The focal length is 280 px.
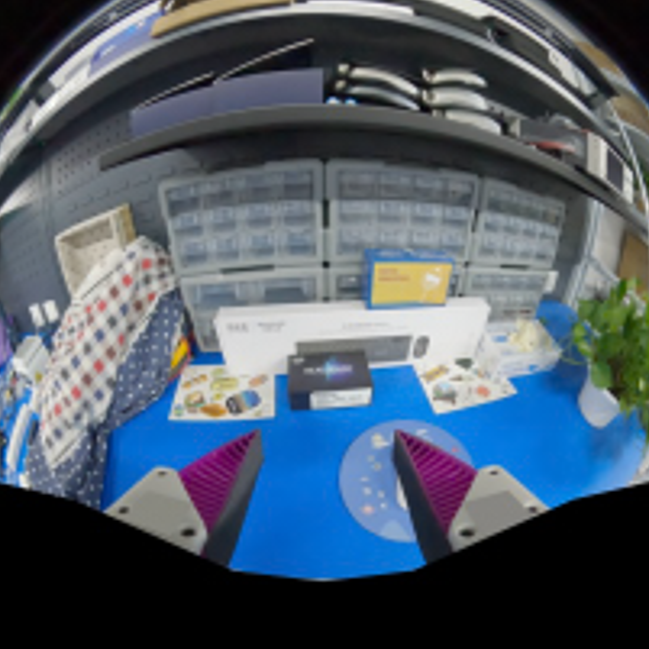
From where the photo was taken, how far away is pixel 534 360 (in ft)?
1.614

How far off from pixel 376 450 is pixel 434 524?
36.2cm

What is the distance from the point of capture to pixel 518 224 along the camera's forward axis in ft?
1.518

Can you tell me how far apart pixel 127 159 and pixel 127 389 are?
39.6 centimetres

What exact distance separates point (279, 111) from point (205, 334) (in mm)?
461

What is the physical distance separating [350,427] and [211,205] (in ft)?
1.451

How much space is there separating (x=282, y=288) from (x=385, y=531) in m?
0.439

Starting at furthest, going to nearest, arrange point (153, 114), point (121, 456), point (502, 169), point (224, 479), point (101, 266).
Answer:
point (502, 169) → point (101, 266) → point (121, 456) → point (153, 114) → point (224, 479)

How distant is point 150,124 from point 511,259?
0.734m

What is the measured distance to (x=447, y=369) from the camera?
0.550 meters

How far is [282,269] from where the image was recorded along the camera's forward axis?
19.60 inches

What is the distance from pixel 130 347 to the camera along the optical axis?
0.434 m

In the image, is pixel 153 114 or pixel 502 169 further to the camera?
pixel 502 169

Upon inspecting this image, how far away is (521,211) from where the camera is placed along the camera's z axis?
1.457ft

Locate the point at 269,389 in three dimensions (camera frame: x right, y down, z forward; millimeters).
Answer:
(-104, 122, 521)

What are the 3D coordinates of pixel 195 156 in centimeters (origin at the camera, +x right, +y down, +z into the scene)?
(-28.2, -36.8, 48.9)

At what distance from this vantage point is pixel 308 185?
0.413 m

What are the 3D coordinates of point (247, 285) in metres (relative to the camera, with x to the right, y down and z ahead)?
(-0.144, -0.072, 0.511)

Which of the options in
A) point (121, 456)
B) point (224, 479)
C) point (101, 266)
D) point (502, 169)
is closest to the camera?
point (224, 479)

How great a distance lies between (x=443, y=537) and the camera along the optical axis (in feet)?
0.202

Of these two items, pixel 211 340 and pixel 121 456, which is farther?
pixel 211 340

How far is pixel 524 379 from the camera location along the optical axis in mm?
509
